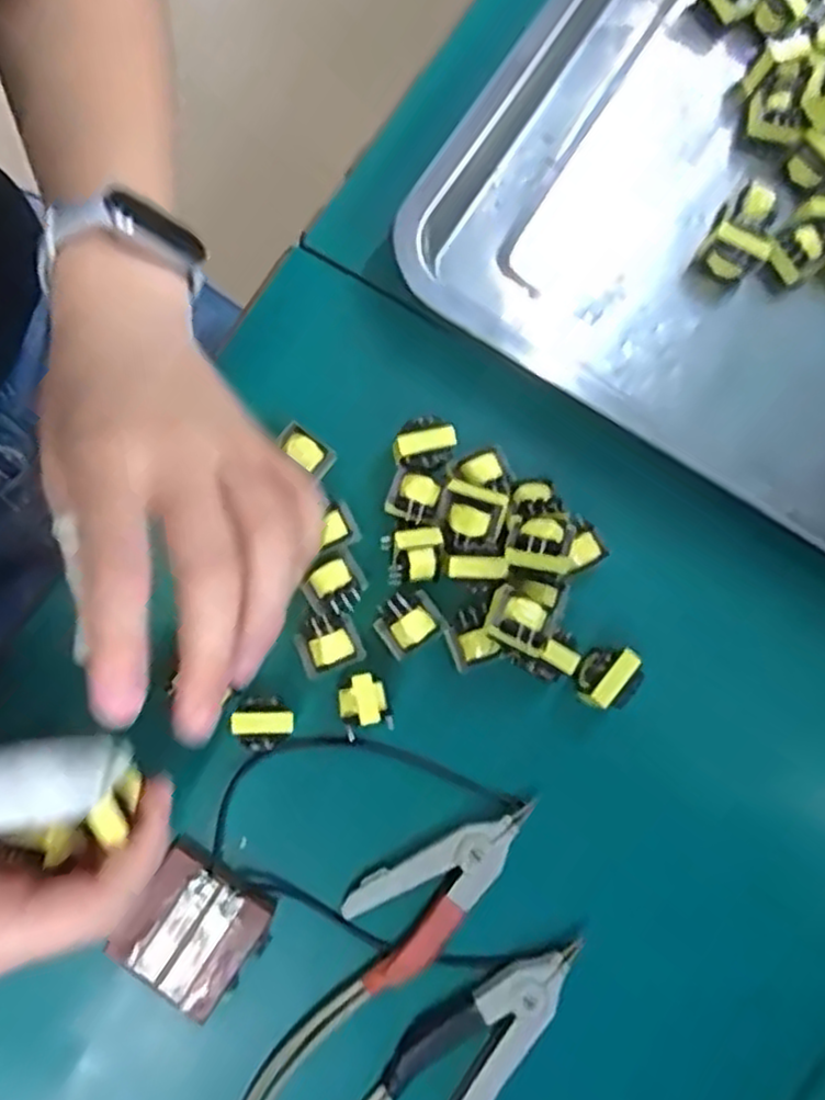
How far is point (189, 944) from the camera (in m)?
0.303
